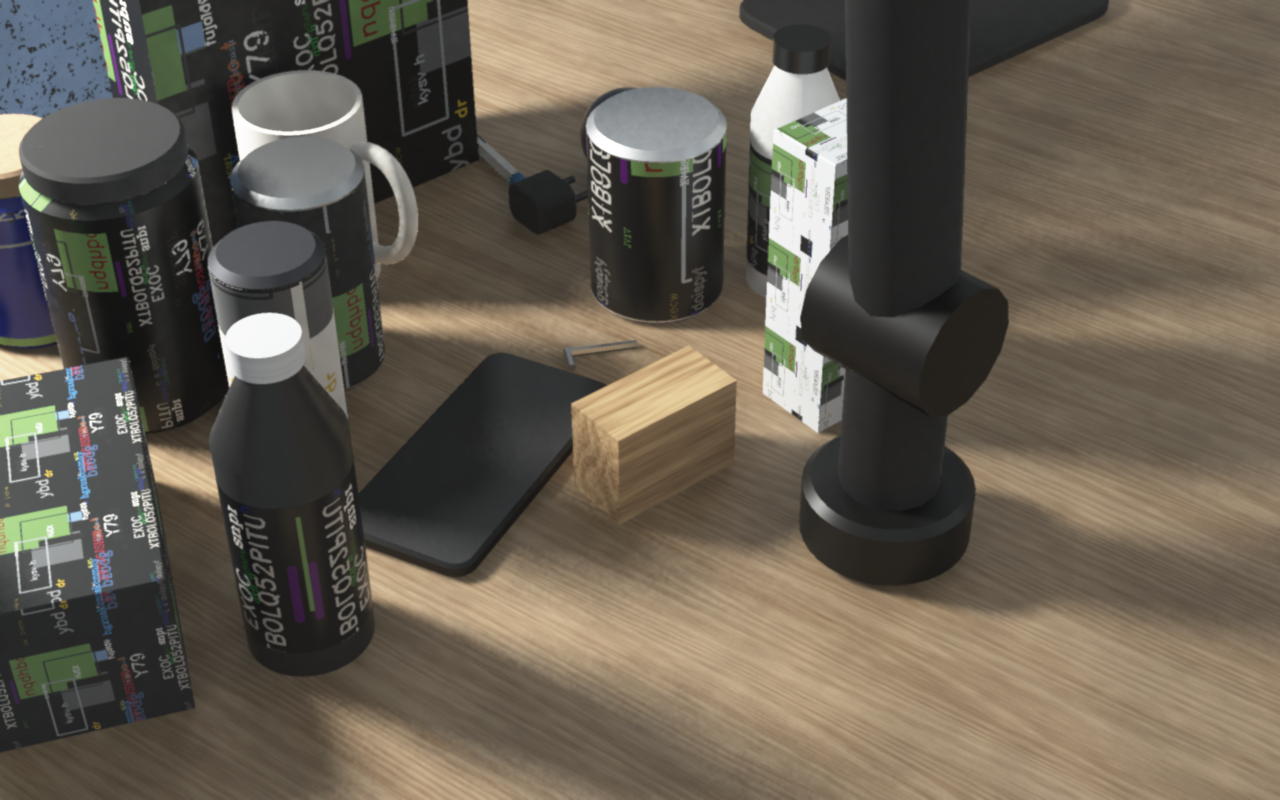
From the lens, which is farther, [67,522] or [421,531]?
[421,531]

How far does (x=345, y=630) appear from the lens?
0.839 meters

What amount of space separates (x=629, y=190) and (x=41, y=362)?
0.329 metres

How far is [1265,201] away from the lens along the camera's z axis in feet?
3.746

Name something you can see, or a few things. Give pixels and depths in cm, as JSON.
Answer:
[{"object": "hex key", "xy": [595, 350], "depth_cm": 102.7}, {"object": "plug", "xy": [544, 201], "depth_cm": 110.5}]

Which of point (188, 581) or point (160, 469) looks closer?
point (188, 581)

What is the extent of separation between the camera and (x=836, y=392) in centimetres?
96.7

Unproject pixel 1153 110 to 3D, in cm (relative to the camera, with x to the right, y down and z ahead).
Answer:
(32.8, -18.5, 122.7)

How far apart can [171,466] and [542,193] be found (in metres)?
0.278

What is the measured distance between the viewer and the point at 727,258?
109.9 cm

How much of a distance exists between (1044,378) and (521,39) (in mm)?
480

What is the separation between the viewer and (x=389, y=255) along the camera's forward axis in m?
1.049

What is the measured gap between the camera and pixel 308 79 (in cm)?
105.1

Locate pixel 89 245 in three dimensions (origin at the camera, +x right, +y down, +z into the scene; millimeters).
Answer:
(-259, -73, 900)

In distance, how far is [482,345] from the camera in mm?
1036

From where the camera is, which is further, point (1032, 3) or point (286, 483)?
point (1032, 3)

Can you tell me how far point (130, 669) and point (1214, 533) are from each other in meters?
0.502

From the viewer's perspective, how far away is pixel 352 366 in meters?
0.994
